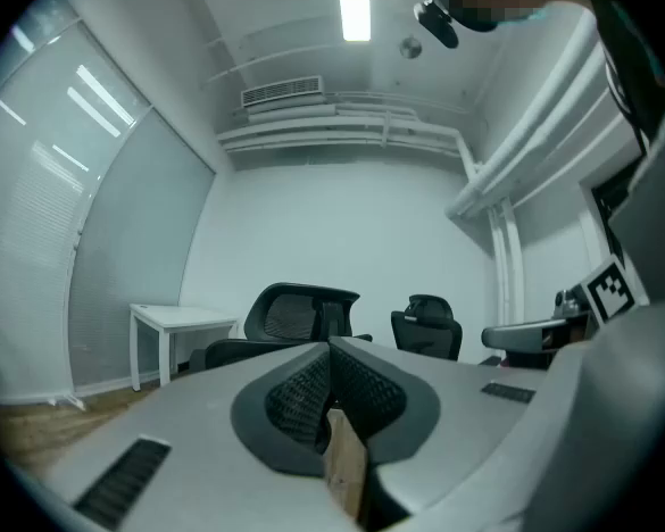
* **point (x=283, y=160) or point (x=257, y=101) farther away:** point (x=283, y=160)
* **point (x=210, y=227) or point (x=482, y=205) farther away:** point (x=210, y=227)
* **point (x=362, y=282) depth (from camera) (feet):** 5.1
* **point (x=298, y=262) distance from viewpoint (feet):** 5.3
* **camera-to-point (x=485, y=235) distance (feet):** 5.0
